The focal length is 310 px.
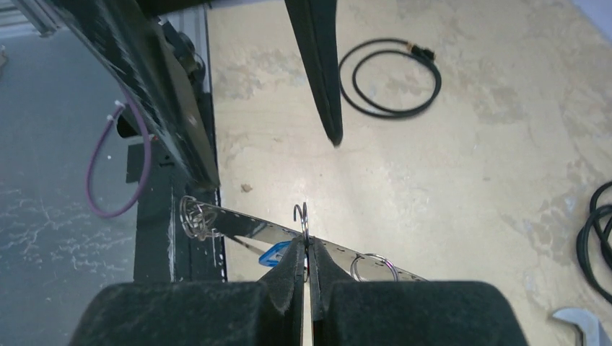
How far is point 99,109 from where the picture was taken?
508mm

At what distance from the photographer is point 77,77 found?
543 millimetres

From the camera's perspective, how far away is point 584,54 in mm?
544

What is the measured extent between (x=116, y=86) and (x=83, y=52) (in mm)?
124

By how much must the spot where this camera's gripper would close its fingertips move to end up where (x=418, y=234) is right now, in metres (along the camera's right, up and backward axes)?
(0.139, -0.048, -0.256)

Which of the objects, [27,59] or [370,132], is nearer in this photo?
[370,132]

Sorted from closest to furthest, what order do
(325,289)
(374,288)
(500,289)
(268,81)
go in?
(374,288) < (325,289) < (500,289) < (268,81)

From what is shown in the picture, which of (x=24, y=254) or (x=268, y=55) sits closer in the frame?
(x=24, y=254)

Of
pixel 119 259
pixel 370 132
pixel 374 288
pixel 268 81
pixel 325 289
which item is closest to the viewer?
pixel 374 288

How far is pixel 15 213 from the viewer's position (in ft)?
1.403

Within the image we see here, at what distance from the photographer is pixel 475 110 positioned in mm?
493

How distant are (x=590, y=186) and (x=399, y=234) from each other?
28.1cm

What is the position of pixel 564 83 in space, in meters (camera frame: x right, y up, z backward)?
(0.420, 0.155, -0.514)

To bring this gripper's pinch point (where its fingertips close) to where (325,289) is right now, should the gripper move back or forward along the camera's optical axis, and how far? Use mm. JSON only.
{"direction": "back", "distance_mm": 70}

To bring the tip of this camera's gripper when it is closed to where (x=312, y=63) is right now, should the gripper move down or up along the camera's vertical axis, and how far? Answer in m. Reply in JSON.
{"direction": "up", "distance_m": 0.063}

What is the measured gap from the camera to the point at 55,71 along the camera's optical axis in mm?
551

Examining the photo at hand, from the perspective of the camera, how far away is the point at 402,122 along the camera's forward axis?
486 millimetres

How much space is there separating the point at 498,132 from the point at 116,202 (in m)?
0.566

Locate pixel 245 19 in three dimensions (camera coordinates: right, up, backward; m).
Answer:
(-0.131, 0.309, -0.611)

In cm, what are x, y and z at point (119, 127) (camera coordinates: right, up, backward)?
(-30.2, 7.7, -48.8)

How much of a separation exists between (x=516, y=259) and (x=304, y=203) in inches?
10.81

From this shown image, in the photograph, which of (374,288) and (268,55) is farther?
(268,55)

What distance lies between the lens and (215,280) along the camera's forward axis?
38.4 centimetres

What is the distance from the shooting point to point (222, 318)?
0.031 meters

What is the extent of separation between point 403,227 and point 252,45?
0.420 meters

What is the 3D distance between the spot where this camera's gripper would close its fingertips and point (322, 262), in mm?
49

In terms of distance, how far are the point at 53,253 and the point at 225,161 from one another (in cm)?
24.8
